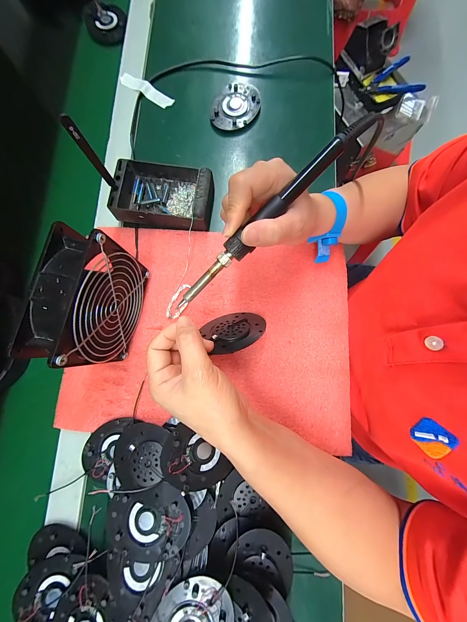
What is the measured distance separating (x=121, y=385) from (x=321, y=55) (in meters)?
0.554

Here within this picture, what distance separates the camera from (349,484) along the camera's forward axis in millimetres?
214

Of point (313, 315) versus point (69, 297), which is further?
point (313, 315)

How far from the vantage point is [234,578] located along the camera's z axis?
8.70 inches

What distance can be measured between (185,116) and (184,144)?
4.7 centimetres

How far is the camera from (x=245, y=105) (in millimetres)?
353

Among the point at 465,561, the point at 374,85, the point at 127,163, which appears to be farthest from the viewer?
the point at 374,85

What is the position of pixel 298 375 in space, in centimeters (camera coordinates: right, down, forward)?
(7.9, 7.8, 28.6)

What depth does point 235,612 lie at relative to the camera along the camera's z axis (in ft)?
0.703

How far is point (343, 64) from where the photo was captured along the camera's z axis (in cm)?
49.3

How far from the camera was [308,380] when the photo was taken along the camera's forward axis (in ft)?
0.934

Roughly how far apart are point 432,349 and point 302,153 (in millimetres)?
318

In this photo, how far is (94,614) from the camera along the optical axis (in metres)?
0.235

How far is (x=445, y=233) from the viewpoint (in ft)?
0.677

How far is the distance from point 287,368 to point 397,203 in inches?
9.27

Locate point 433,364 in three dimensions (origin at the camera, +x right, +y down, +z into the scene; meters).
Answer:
(0.157, 0.042, 0.187)

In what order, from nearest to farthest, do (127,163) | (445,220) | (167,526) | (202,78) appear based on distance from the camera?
(445,220) < (167,526) < (127,163) < (202,78)

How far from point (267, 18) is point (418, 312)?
1.716 ft

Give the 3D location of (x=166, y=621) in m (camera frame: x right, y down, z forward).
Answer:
(-0.060, 0.277, 0.212)

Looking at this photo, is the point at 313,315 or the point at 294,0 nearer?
the point at 313,315

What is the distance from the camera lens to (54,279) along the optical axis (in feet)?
0.630

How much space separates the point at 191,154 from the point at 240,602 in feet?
1.710

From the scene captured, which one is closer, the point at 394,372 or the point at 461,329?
the point at 461,329
